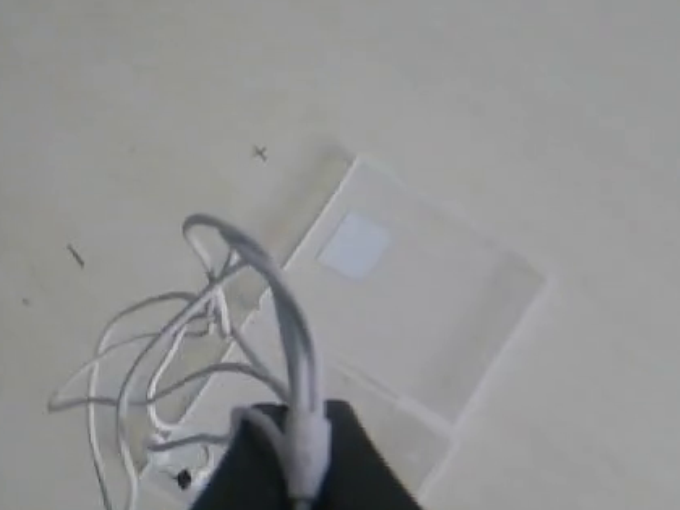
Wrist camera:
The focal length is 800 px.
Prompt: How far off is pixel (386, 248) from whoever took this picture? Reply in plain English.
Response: The camera is separated from pixel (386, 248) by 15.7 in.

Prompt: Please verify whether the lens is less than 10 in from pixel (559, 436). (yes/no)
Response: No.

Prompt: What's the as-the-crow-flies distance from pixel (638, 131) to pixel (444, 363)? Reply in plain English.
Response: The actual distance between pixel (638, 131) and pixel (444, 363) is close to 6.3 in.

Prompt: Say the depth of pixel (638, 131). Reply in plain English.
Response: Pixel (638, 131) lies at roughly 16.6 in from the camera.

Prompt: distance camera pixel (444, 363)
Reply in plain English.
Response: Pixel (444, 363) is at a depth of 15.1 in.

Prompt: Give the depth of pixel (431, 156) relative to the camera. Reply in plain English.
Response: Pixel (431, 156) appears at a camera distance of 16.3 in.

